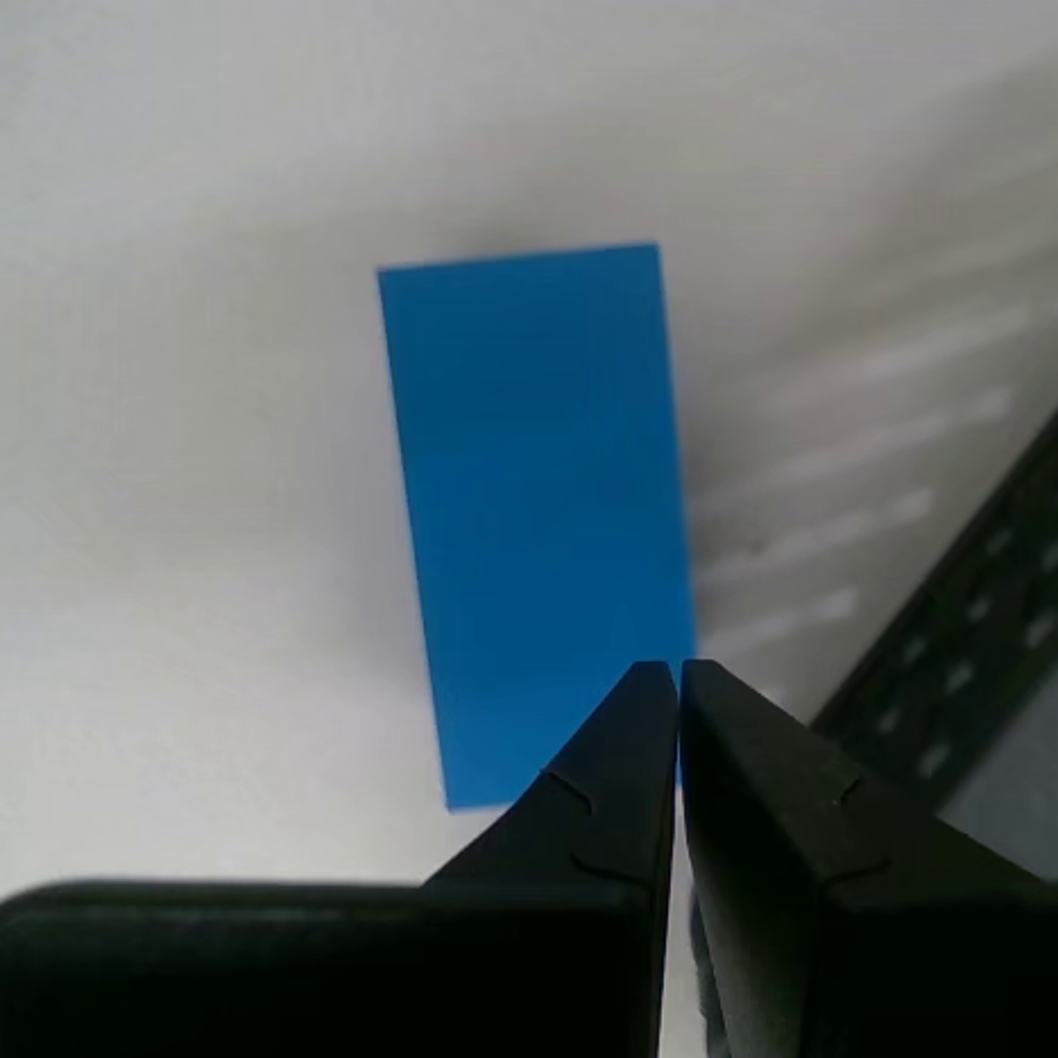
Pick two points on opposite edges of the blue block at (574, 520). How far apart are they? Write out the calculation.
Actual size ≈ 3.9 cm
Opposite edges: (413, 540), (683, 508)
Apparent size = √((683 - 413)² + (540 - 508)²) = 272 px
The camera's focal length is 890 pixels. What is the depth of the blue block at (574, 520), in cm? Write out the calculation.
Depth = focal length · actual size / apparent size = 890 · 3.9 / 272 = 12.8 cm
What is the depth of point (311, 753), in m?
0.166
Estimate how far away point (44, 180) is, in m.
0.157
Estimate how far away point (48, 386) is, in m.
0.158
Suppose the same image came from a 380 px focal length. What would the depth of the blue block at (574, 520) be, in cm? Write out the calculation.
Depth = focal length · actual size / apparent size = 380 · 3.9 / 272 = 5.4 cm
